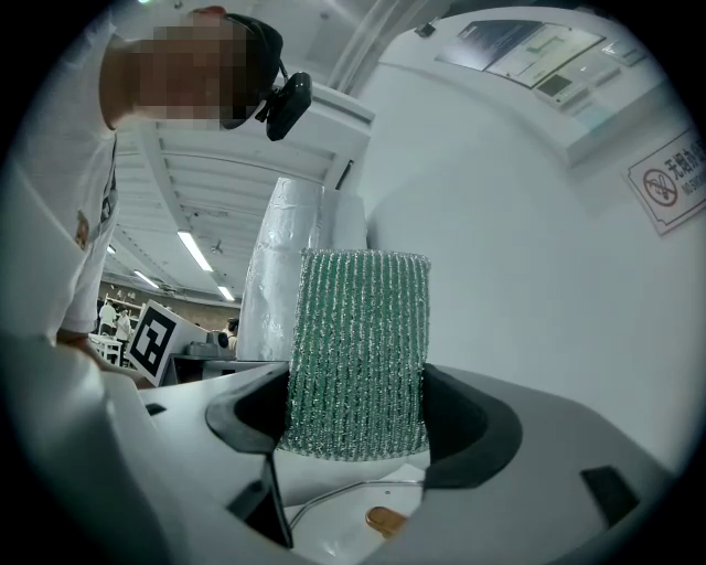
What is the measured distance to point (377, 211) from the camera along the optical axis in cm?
70.2

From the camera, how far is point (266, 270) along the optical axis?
412 mm

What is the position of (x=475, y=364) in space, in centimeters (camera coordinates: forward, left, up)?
(25.7, -22.9, -15.7)

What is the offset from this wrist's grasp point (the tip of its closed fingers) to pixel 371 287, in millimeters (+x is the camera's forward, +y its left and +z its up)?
(1, -17, 49)

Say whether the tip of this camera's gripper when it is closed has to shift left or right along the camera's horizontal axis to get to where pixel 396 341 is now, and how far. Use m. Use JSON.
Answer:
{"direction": "right", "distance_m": 0.033}

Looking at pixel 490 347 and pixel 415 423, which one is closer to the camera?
pixel 415 423

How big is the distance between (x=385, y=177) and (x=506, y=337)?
75.4 centimetres

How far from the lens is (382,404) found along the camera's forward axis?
92 mm

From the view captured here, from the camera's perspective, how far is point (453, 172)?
36.5cm

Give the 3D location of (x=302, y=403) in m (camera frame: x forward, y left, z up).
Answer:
(0.089, 0.033, -0.077)

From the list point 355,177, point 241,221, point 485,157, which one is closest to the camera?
point 485,157

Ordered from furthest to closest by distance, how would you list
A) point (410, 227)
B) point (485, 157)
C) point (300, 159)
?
point (300, 159) > point (410, 227) > point (485, 157)

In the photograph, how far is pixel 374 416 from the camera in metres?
0.087

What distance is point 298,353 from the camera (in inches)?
3.78

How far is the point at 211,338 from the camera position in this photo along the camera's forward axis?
142 mm

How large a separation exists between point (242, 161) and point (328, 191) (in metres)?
1.365

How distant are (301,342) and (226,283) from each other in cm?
462.2

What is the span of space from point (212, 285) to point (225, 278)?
55.6 centimetres

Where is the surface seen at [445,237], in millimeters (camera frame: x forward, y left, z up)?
(379, -224, 110)

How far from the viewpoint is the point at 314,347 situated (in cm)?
9.7

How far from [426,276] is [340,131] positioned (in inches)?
51.00

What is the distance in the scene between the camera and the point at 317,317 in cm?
10.2

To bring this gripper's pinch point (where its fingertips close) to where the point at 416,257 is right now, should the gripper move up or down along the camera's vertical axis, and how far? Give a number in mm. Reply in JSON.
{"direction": "up", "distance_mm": 70}

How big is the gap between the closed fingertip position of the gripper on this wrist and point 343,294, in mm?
45

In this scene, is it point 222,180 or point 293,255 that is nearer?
point 293,255

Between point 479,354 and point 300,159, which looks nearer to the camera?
point 479,354

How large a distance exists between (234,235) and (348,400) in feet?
9.164
